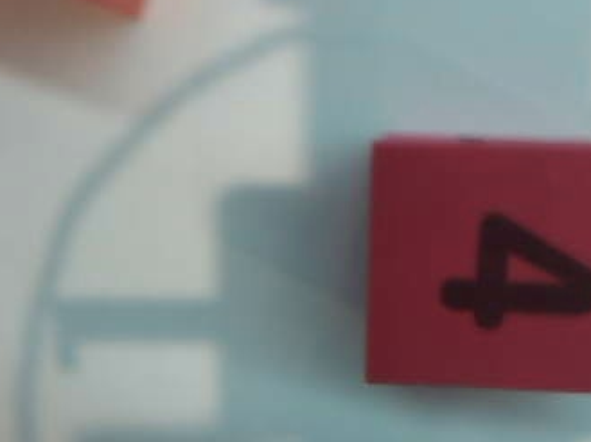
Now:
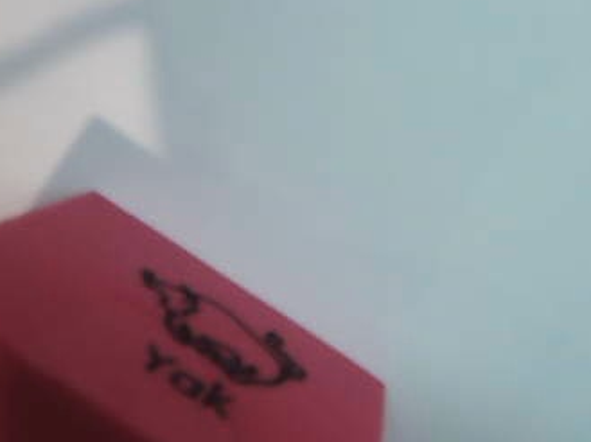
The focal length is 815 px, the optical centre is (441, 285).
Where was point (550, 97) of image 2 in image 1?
out of view
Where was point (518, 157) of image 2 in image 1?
out of view
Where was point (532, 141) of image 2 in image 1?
out of view
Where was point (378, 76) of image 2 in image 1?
out of view
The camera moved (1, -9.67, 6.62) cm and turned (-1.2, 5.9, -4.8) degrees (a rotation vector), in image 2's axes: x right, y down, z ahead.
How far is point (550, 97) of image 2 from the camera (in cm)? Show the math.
In image 1: out of view, so can't triangulate
Estimated depth ≈ 11.9 cm
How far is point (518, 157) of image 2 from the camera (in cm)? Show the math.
In image 1: out of view, so can't triangulate
Estimated depth ≈ 12.1 cm
